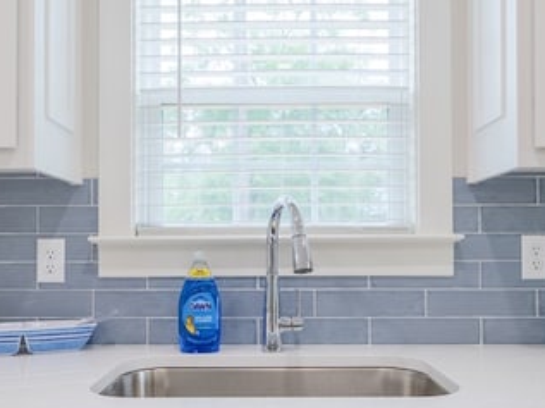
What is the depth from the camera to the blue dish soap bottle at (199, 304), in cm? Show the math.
Edges: (199, 254), (199, 353)
Actual size across the view: about 25.5 cm
Size in pixels = 353 - 254 = 99 px
Focal length: about 650 px
Depth = focal length * actual size / size in pixels = 650 * 25.5 / 99 = 167.4 cm
